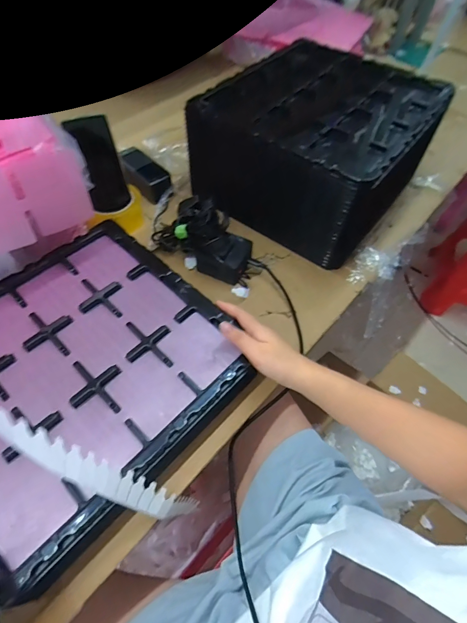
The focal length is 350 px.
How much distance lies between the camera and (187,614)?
457 millimetres

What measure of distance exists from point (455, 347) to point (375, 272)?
3.547 ft

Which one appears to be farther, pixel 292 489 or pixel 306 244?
pixel 306 244

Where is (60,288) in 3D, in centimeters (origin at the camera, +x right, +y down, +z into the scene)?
(-25.2, -3.4, 51.0)

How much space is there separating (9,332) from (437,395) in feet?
3.176

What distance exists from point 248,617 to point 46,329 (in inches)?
16.45

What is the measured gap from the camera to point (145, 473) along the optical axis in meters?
0.377

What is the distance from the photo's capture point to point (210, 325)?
0.475 m

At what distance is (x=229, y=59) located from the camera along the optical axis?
1.205 m

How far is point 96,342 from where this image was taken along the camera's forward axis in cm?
46.0

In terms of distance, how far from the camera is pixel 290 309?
0.568m

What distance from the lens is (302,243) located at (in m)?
0.635

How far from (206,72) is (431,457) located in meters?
1.315

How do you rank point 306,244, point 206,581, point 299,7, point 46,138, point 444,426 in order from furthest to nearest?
1. point 299,7
2. point 306,244
3. point 206,581
4. point 46,138
5. point 444,426

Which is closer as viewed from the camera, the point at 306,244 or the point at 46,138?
the point at 46,138

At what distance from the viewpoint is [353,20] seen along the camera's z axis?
1.221 meters

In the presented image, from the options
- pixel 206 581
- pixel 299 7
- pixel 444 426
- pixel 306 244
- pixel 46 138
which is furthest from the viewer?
pixel 299 7

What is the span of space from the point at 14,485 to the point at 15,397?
0.330ft

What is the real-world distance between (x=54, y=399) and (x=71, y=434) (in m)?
0.054

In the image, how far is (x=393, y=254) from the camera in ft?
2.035

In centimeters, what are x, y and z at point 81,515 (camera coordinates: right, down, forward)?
(-15.0, 20.1, 34.6)

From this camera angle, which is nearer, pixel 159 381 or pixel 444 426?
pixel 444 426

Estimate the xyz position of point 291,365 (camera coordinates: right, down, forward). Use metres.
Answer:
(0.069, 0.064, 0.415)
